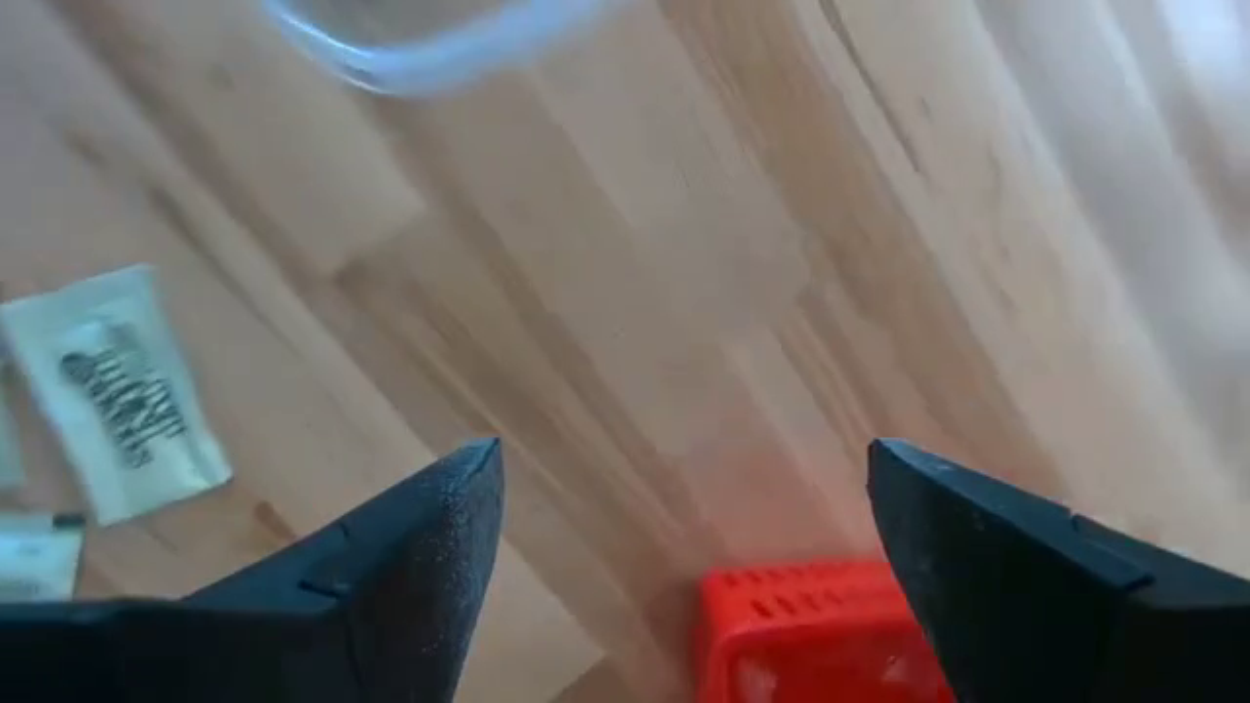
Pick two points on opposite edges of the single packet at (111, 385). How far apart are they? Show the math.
Physical size ≈ 6.4 cm
Edge pixels: (70, 285), (161, 507)
Size in pixels = √((161 - 70)² + (507 - 285)²) = 240 px
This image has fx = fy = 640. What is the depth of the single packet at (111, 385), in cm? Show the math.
Depth = focal length · physical size / size in pixels = 640 · 6.4 / 240 = 17.1 cm
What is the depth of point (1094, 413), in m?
0.236
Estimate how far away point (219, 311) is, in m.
0.173
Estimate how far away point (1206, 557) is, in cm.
25.6
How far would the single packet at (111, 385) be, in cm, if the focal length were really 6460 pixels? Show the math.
Depth = focal length · physical size / size in pixels = 6460 · 6.4 / 240 = 172.3 cm
